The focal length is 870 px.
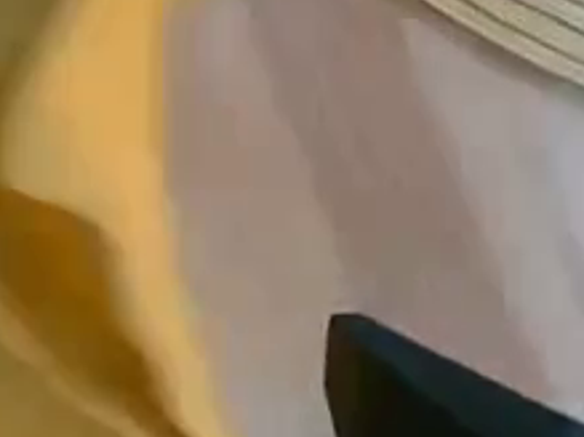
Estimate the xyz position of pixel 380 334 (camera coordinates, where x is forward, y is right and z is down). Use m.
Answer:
(0.103, 0.009, 0.013)

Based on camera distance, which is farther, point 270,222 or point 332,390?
point 270,222

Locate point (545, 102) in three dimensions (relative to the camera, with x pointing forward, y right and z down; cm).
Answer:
(19.9, 5.1, -2.4)

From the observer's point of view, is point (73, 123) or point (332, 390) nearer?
point (332, 390)

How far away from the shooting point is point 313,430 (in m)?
0.201

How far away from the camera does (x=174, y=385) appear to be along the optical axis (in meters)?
0.193

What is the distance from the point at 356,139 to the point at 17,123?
73 mm

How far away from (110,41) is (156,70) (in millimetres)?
13

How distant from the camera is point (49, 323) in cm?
19.1

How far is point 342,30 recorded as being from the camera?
19.4 centimetres

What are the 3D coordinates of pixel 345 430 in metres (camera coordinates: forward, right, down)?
(0.103, 0.005, 0.024)

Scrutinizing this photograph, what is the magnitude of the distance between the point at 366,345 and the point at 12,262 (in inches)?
4.50

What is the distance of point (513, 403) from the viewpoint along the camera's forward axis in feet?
0.284

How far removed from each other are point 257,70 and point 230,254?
4.1cm

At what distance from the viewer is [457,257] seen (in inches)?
7.89

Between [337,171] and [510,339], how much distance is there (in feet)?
0.169

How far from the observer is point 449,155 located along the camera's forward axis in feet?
0.651

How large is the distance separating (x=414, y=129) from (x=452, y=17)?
0.025 meters

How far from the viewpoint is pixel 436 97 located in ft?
0.647

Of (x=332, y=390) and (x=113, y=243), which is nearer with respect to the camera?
(x=332, y=390)

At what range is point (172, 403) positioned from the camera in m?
0.193
